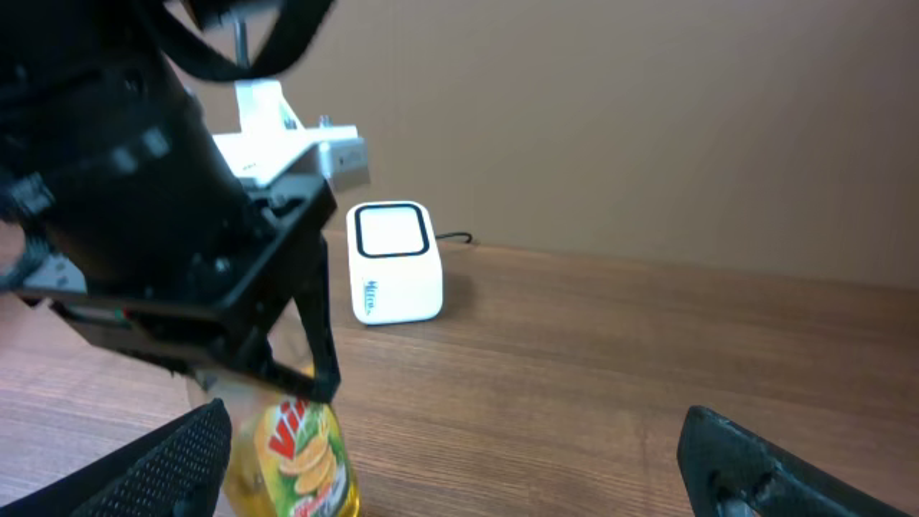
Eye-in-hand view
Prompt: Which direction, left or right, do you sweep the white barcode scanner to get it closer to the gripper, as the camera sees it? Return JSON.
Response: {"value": "right"}

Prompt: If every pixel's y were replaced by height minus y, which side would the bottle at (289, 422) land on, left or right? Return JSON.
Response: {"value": "left"}

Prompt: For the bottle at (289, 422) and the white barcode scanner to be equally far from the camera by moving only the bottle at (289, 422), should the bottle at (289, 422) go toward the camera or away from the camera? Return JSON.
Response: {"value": "away from the camera"}

